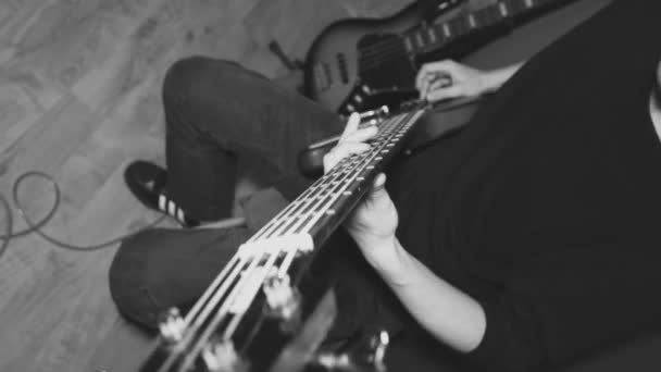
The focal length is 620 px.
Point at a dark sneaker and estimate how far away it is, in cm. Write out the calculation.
Location: (154, 190)
Edge pixels: (128, 164), (190, 226)
Size in pixels = √((190 - 128)² + (226 - 164)²) = 88 px
Real size ≈ 21.5 cm
Distance = focal length · real size / size in pixels = 620 · 21.5 / 88 = 151.5 cm
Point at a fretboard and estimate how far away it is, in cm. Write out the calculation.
Location: (340, 185)
Edge pixels: (249, 242), (423, 111)
Size in pixels = √((423 - 249)² + (242 - 111)²) = 218 px
Real size ≈ 27.0 cm
Distance = focal length · real size / size in pixels = 620 · 27.0 / 218 = 76.8 cm
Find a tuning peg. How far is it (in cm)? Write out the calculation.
Location: (283, 301)
Edge pixels: (272, 274), (295, 330)
Size in pixels = √((295 - 272)² + (330 - 274)²) = 61 px
Real size ≈ 5.5 cm
Distance = focal length · real size / size in pixels = 620 · 5.5 / 61 = 55.9 cm
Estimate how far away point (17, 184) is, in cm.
145.5
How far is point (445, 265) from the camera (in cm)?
106.8
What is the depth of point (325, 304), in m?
0.60
